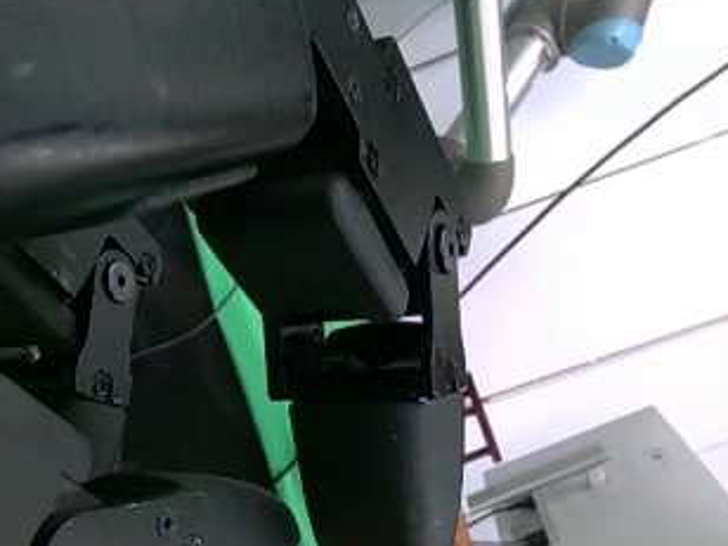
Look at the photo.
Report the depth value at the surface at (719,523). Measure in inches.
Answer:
50.2 inches
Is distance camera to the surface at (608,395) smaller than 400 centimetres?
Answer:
yes
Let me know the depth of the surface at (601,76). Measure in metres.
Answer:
1.867 metres
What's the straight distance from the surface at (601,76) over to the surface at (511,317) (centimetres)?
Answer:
50.4 centimetres
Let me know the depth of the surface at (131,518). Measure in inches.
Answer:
4.7 inches
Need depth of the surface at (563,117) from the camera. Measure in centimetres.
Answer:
188.5 centimetres
